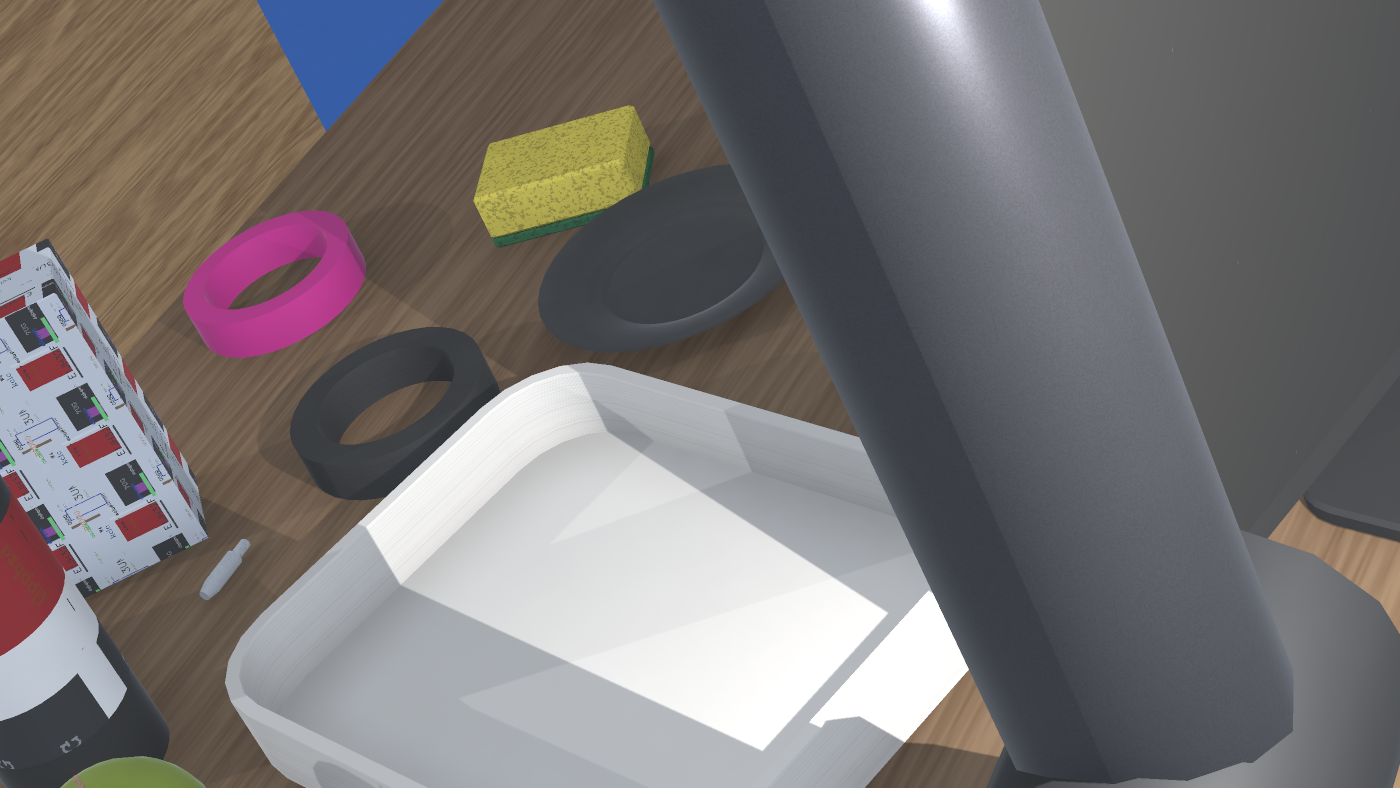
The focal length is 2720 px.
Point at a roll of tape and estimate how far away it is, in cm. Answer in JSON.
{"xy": [371, 385], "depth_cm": 141.1}
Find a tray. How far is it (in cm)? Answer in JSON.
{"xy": [606, 607], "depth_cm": 120.9}
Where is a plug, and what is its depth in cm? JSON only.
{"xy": [224, 570], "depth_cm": 133.3}
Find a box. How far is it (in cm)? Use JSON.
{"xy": [84, 433], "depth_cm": 132.5}
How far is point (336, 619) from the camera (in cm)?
125.6
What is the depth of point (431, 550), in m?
1.287
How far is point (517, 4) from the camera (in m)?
1.720
